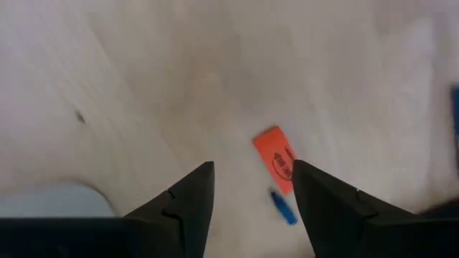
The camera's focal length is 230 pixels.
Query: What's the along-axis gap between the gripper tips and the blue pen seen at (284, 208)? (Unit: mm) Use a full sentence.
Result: Along the gripper's pointing direction, the blue pen seen at (284, 208) lies ahead of the fingertips by 49 mm.
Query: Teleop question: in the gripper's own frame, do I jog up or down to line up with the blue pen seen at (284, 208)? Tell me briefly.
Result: You'd move down.
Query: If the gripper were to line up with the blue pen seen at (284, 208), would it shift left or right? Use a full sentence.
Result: The side of the gripper that the blue pen seen at (284, 208) is on is the right.
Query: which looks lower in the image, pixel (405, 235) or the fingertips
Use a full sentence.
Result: Pixel (405, 235) is lower in the image.
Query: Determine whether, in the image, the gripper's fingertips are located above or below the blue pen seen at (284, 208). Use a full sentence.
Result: In the image, the gripper's fingertips are above the blue pen seen at (284, 208).
